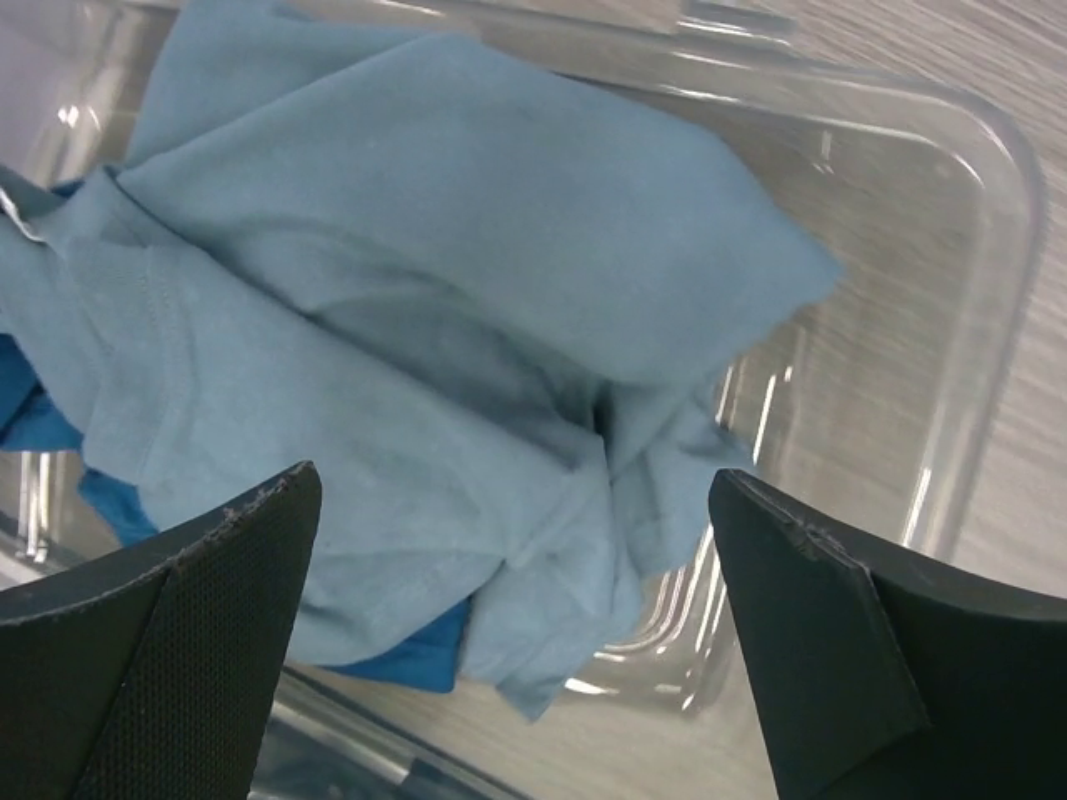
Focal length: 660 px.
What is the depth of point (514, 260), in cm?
20.8
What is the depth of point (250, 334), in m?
0.202
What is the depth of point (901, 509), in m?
0.298
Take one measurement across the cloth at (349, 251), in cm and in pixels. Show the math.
Physical size ~ 27.7 cm
Opposite edges: (155, 68), (681, 563)
Size in the image = sqrt((681 - 155)**2 + (563 - 68)**2) = 722 px
